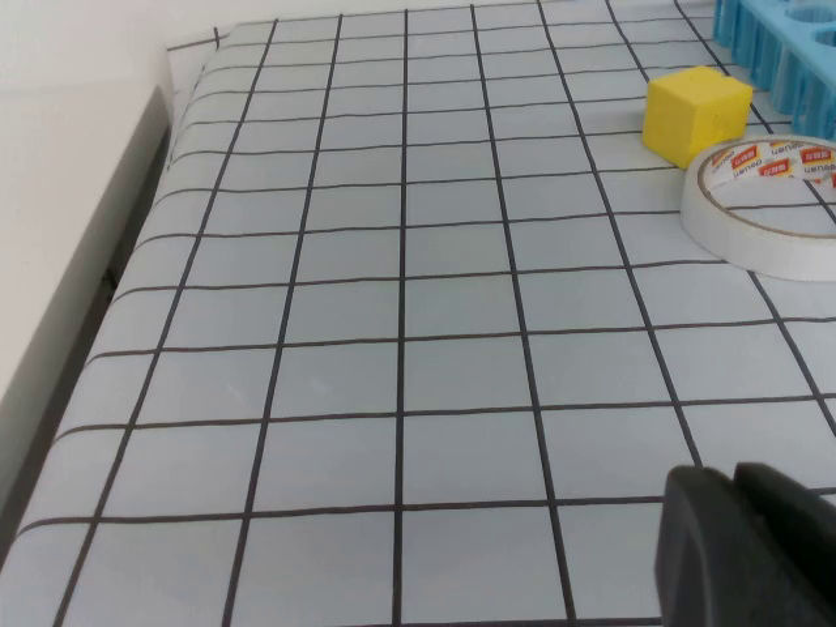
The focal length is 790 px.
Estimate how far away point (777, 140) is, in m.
0.406
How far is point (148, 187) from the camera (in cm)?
60.8
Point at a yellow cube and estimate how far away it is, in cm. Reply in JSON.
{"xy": [698, 114], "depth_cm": 40.2}
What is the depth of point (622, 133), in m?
0.462
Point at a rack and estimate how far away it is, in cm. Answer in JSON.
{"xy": [783, 47], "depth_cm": 43.6}
